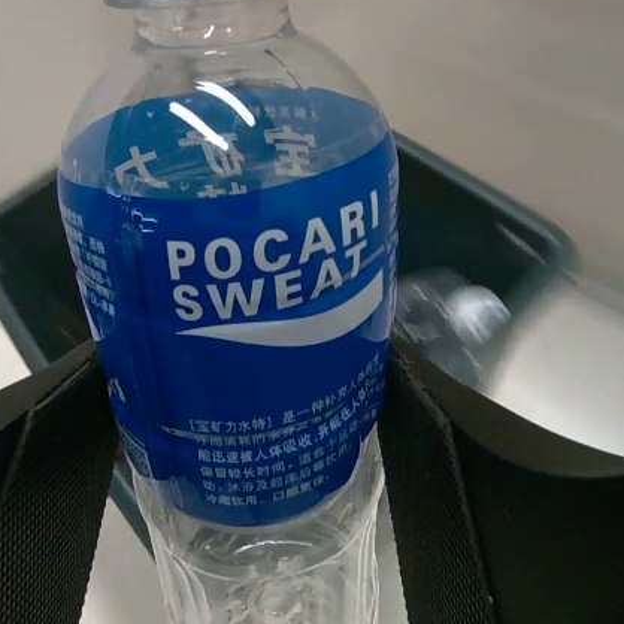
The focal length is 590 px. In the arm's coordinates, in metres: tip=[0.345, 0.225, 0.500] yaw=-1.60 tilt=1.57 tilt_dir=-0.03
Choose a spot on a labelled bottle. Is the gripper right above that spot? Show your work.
Labelled bottle: at (227, 184)
Going straight down, the gripper lands at: (251, 339)
Offset right in the picture ≈ 0.012 m (measured in the arm's xy plane; from this camera angle, the point appears left of the landing spot)
Offset up in the picture ≈ -0.018 m (measured in the arm's xy plane; from this camera angle, the point appears above the landing spot)
Picture right, in the arm's axes = (cos(yaw), sin(yaw)) = (cos(-1.60), sin(-1.60)) = (-0.029, -1.000)
Picture up, in the arm's axes = (-sin(yaw), cos(yaw)) = (1.000, -0.029)
Move = offset right * picture right + offset up * picture up = 0.012 * (-0.029, -1.000) + (-0.018) * (1.000, -0.029) = (-0.018, -0.011) m
New position = tip + move = (0.345, 0.225) + (-0.018, -0.011) = (0.327, 0.214) m
Length of the move = sqrt((-0.018)^2 + (-0.011)^2) = 0.021 m
Lined up (within 0.02 m)? 0.021 >= 0.02, so no
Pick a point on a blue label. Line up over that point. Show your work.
Blue label: at (241, 306)
Going straight down, the gripper lands at: (251, 339)
Offset right in the picture ≈ 0.011 m
Offset up in the picture ≈ -0.028 m (measured in the arm's xy plane; from this camera angle, the point appears above the landing spot)
Picture right, in the arm's axes = (cos(yaw), sin(yaw)) = (cos(-1.60), sin(-1.60)) = (-0.029, -1.000)
Picture up, in the arm's axes = (-sin(yaw), cos(yaw)) = (1.000, -0.029)
Move = offset right * picture right + offset up * picture up = 0.011 * (-0.029, -1.000) + (-0.028) * (1.000, -0.029) = (-0.028, -0.010) m
New position = tip + move = (0.345, 0.225) + (-0.028, -0.010) = (0.317, 0.215) m
Length of the move = sqrt((-0.028)^2 + (-0.010)^2) = 0.030 m
Lined up before moving (within 0.02 m)? 0.030 >= 0.02, so no
